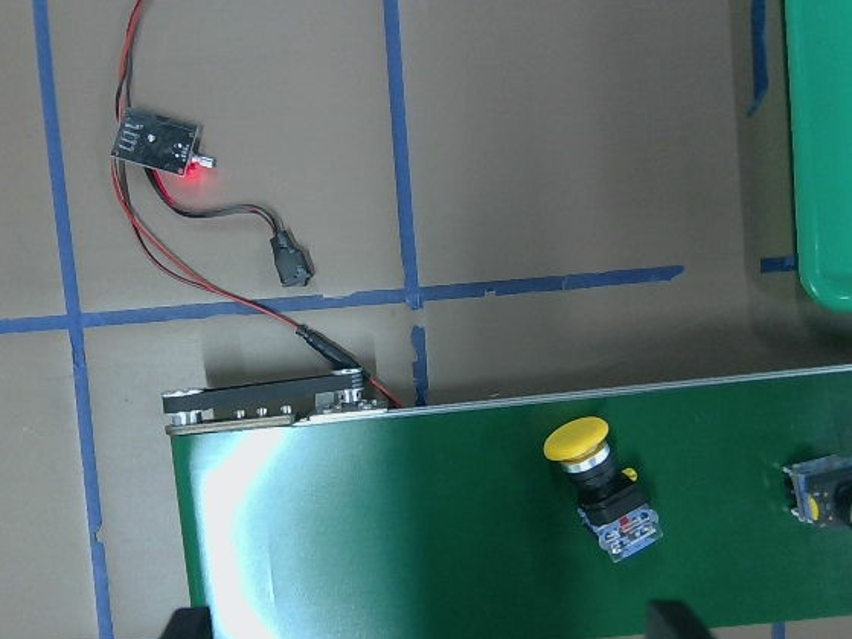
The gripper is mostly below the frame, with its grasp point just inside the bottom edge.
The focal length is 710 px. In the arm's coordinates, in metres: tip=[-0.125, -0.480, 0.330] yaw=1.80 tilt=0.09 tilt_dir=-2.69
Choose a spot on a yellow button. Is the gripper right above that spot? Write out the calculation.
Yellow button: pixel (575, 439)
Where the gripper would land: (402, 448)
Error right in the image ≈ 0.101 m
Error up in the image ≈ 0.004 m
Image right, in the arm's axes = (cos(yaw), sin(yaw)) = (cos(1.80), sin(1.80)) = (-0.227, 0.974)
Image up, in the arm's axes = (-sin(yaw), cos(yaw)) = (-0.974, -0.227)
Move = error right × image right + error up × image up = 0.101 × (-0.227, 0.974) + 0.004 × (-0.974, -0.227) = (-0.027, 0.097) m
New position = tip + move = (-0.125, -0.480) + (-0.027, 0.097) = (-0.152, -0.383) m
Distance to move = √((-0.027)² + 0.097²) = 0.101 m
Lined up (within 0.02 m)? 0.101 ≥ 0.02, so no
